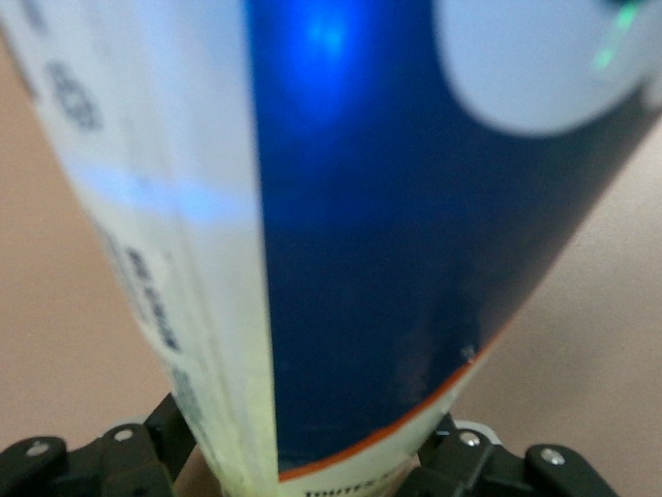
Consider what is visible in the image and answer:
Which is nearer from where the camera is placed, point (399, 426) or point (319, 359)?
point (319, 359)

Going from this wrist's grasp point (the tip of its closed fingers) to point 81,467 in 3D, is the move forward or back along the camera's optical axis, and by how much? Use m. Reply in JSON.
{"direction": "back", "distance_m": 0.062}

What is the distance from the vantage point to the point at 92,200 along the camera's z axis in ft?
0.200

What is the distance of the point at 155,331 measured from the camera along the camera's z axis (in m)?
0.073

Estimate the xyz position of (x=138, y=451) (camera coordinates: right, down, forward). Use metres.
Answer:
(-0.050, 0.051, 0.102)

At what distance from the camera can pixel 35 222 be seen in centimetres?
22.2

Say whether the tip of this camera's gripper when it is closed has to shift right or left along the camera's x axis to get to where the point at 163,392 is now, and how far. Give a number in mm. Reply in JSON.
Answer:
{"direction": "left", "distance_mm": 62}

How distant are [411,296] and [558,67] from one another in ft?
0.116

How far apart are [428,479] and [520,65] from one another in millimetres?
82

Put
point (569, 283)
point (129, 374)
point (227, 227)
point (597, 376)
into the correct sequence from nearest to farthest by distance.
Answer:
point (227, 227) < point (129, 374) < point (597, 376) < point (569, 283)

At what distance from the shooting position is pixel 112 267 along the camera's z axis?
0.682 ft

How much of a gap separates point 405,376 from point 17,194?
10.42 inches

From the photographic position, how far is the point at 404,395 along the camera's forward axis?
0.078m

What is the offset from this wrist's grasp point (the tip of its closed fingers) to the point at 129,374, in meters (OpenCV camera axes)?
(-0.078, -0.010, 0.007)

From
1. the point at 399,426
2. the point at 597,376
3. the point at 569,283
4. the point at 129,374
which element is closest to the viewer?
the point at 399,426

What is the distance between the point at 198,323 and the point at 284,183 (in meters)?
0.029

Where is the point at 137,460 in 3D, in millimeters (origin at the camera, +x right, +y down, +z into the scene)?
(-48, 51, 97)

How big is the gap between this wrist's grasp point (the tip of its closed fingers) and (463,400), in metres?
0.072

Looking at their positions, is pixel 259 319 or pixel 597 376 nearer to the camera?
pixel 259 319

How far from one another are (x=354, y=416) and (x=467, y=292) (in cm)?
3.4

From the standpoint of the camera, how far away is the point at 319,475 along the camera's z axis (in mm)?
91

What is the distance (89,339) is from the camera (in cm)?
18.0

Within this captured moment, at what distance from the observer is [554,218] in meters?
0.073

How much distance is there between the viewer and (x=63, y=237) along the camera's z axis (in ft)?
0.713

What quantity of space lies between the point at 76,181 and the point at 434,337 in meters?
0.064

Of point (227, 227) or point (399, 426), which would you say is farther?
point (399, 426)

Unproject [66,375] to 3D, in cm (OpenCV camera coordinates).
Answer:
(-11.3, 5.2, 16.8)
